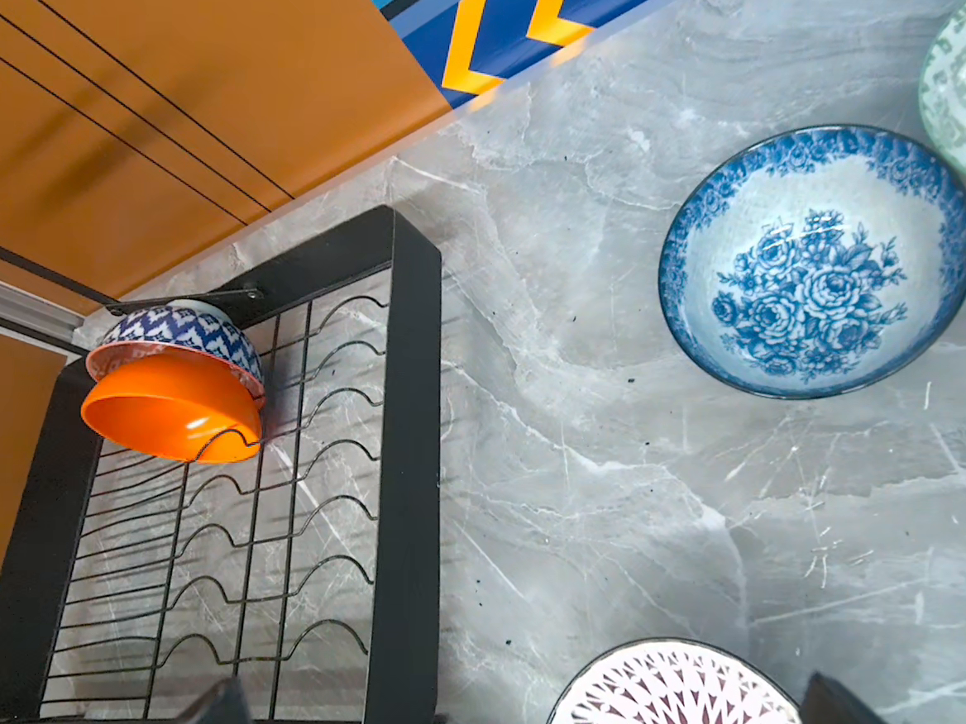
The white-blue floral bowl near 820,245 would fall on which page of a book spread, right or left, if the image is printed mirrored? left
After a vertical flip (top swapped with bottom), which half of the image would the orange bowl near 203,407 be in, right or left? left
